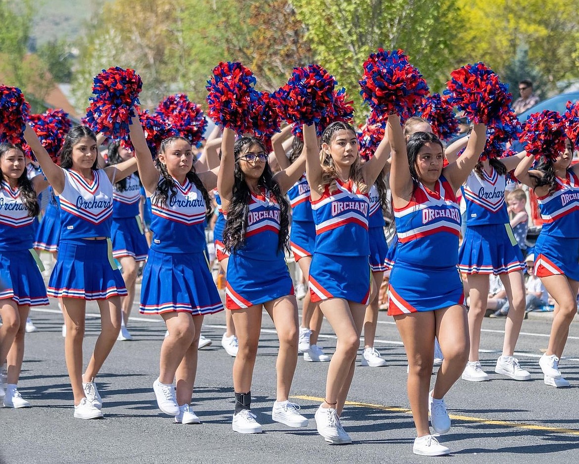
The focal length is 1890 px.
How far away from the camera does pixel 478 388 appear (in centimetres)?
1505

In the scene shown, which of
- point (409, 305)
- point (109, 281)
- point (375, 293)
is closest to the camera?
point (409, 305)

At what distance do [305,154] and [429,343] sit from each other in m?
1.48

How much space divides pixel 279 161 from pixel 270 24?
138ft

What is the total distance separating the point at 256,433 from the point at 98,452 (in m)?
1.31

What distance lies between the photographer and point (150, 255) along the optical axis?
12.9 meters

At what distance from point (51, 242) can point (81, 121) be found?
7463 millimetres

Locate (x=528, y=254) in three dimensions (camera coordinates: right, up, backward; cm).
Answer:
(316, -29, -2498)

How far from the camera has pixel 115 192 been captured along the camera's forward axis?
66.3ft

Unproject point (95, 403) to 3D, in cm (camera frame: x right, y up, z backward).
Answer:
(-136, -120, -1330)

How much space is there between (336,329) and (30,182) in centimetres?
398

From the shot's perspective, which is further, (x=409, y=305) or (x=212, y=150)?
(x=212, y=150)

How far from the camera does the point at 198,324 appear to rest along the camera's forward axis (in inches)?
503

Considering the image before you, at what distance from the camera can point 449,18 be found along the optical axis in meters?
52.2

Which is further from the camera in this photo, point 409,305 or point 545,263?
point 545,263

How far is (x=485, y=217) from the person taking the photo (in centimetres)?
1598

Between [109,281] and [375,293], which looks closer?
[109,281]

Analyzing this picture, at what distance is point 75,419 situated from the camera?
13.3m

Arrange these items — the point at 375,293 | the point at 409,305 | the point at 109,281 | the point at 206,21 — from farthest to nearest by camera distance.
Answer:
1. the point at 206,21
2. the point at 375,293
3. the point at 109,281
4. the point at 409,305

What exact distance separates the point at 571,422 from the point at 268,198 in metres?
2.53

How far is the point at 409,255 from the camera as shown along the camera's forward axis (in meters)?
11.3

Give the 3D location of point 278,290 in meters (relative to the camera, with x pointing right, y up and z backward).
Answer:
(-0.07, -0.37, -12.02)

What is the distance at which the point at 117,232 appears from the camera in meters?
20.2
